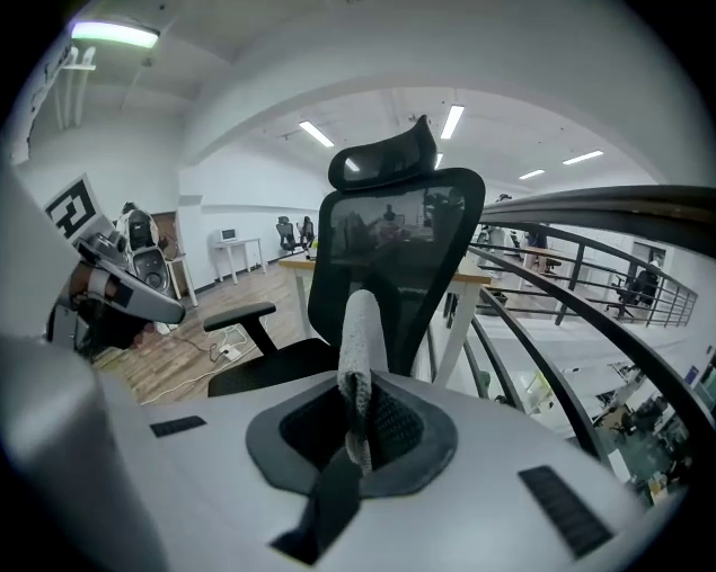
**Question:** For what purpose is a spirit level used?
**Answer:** A spirit level is used to check whether a surface is exactly horizontal or vertical.

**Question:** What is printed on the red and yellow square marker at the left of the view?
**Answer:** The marker is black and white.

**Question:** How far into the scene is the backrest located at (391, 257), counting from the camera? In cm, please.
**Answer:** 38.2cm

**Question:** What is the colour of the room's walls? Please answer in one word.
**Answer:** White

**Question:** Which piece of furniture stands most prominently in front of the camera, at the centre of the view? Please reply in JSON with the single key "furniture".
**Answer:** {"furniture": "office chair"}

